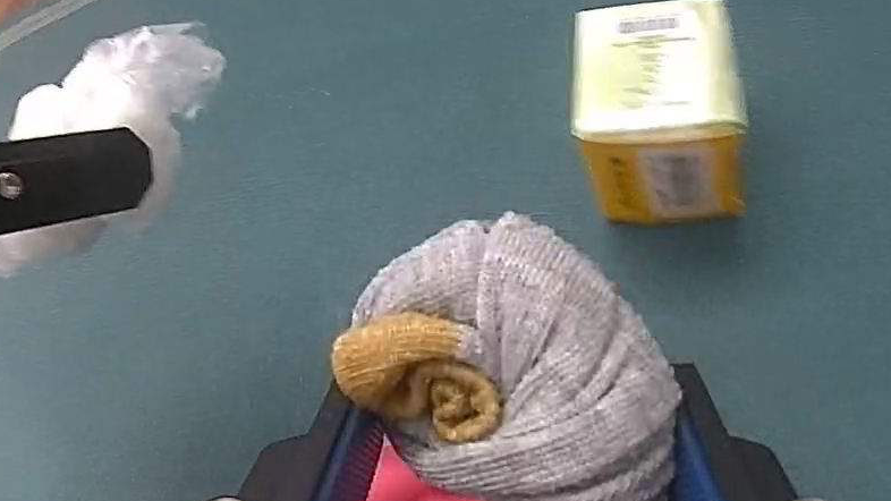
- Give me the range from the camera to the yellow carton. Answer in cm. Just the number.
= 18.2
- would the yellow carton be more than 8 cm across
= No.
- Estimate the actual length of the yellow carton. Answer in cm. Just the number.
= 6.8
